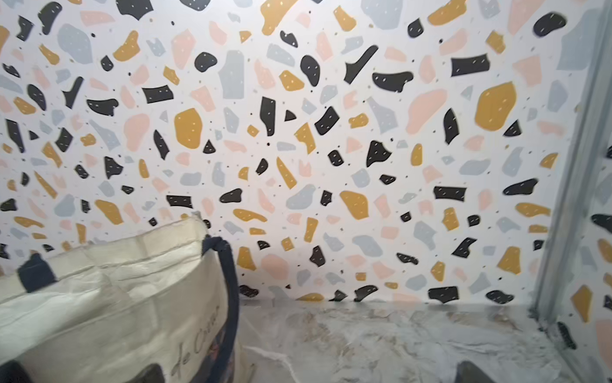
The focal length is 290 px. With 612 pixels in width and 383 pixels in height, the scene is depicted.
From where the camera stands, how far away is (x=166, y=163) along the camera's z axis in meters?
0.557

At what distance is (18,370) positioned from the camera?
0.572 ft

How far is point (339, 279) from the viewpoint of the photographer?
578 millimetres

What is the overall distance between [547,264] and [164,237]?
23.69 inches

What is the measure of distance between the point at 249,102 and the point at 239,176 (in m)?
0.124

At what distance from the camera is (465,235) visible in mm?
511

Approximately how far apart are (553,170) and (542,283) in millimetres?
188

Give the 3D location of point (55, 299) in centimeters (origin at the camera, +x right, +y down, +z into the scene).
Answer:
(-29.5, 12.0, 34.3)

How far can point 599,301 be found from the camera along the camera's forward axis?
1.370 ft

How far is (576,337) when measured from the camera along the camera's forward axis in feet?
1.487

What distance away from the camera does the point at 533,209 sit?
48.1 centimetres

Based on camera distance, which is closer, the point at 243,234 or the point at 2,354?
the point at 2,354

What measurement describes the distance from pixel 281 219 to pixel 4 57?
0.544 meters

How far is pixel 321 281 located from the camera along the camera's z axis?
587 mm

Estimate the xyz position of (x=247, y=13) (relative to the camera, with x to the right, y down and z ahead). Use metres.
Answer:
(-0.087, -0.248, 0.462)

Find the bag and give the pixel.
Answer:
(103,313)

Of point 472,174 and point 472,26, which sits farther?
point 472,174

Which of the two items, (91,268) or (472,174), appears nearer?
(91,268)
